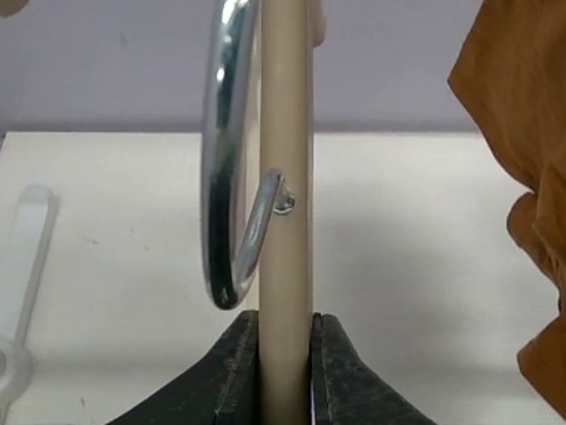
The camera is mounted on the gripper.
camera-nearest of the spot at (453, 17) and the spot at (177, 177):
The spot at (453, 17)
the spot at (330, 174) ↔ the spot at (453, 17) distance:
19.3 cm
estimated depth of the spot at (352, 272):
54.9 cm
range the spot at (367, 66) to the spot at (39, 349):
40.4 cm
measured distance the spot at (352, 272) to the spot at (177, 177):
21.3 cm
